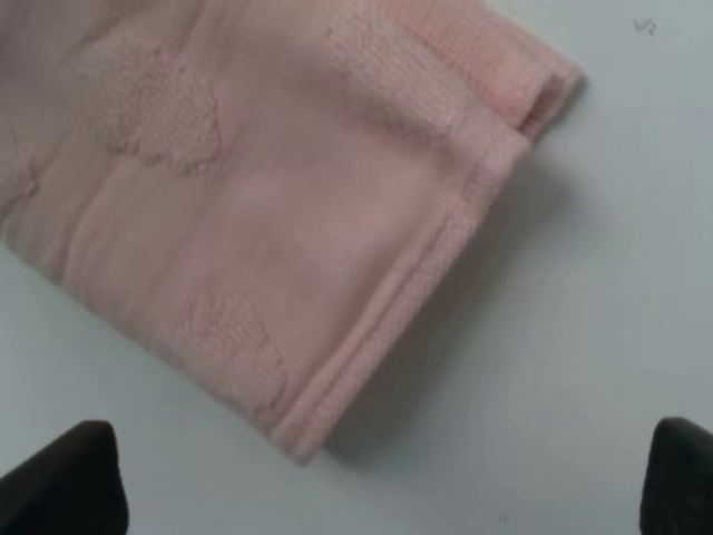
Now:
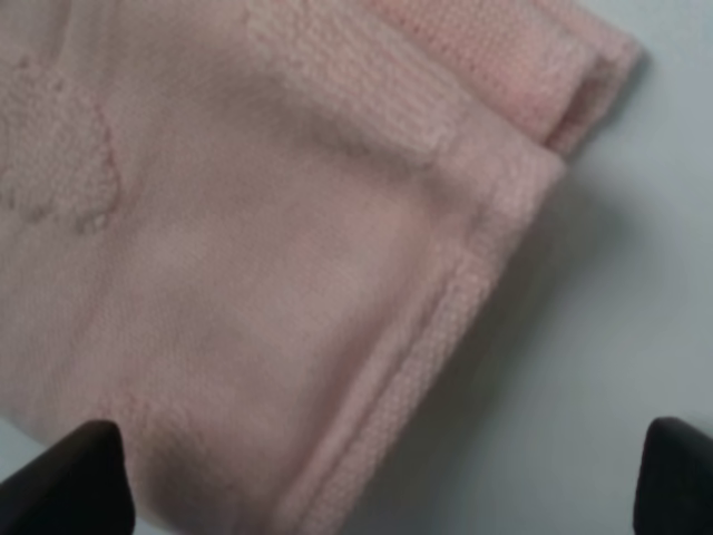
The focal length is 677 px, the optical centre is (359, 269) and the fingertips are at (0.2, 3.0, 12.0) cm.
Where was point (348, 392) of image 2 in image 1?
[372, 295]
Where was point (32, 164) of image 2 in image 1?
[157, 123]
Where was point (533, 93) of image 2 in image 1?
[509, 96]
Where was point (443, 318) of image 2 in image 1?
[443, 245]
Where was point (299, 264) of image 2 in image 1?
[345, 204]
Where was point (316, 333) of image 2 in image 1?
[354, 252]
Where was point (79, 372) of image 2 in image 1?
[174, 278]
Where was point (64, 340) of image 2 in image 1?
[165, 252]
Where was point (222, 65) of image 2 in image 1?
[308, 63]
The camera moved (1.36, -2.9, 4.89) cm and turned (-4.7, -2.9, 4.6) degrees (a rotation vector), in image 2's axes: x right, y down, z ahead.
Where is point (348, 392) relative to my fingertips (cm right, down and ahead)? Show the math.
Same point in image 1: (372, 295)
Lens distortion: small
With the camera's turn undone = (372, 295) rotated by (4.7, 2.9, -4.6) degrees = (406, 237)
Disparity in y = 237 − 392 = -155 px
Pixels from centre = 237 − 269 = -32 px
Depth = (focal length × move down − pixels from centre × move ahead) / disparity = (677 × (-2.9) − (-32) × 4.89) / (-155) = (-1963.3 − (-156.48)) / (-155) = -1806.82 / (-155) = 11.7 cm
Right of the camera = (x − centre x) × depth / focal length = (348 − 359) × 11.7 / 677 = -0.2 cm
Down from the camera = (y − centre y) × depth / focal length = (392 − 269) × 11.7 / 677 = 2.1 cm
Offset = (right, down, depth) − fingertips = (-0.2, 2.1, 11.7) − (0.2, 3.0, 12.0) = (-0.4, -0.9, -0.3) cm
Would closing now pinch that exact spot? yes
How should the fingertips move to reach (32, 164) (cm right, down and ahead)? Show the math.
Same point in image 1: (157, 123)
Lens distortion: small
With the camera's turn undone = (157, 123) rotated by (4.7, 2.9, -4.6) degrees = (177, 82)
Disparity in x = 177 − 32 = 145 px
Pixels from centre = 177 − 359 = -182 px
Depth = (focal length × move right − pixels from centre × move ahead) / disparity = (677 × 1.36 − (-182) × 4.89) / 145 = (920.72 − (-889.98)) / 145 = 1810.7 / 145 = 12.5 cm
Right of the camera = (x − centre x) × depth / focal length = (32 − 359) × 12.5 / 677 = -6.0 cm
Down from the camera = (y − centre y) × depth / focal length = (164 − 269) × 12.5 / 677 = -1.9 cm
Offset = (right, down, depth) − fingertips = (-6.0, -1.9, 12.5) − (0.2, 3.0, 12.0) = (-6.2, -4.9, 0.5) cm
Would closing now pinch that exact spot? no
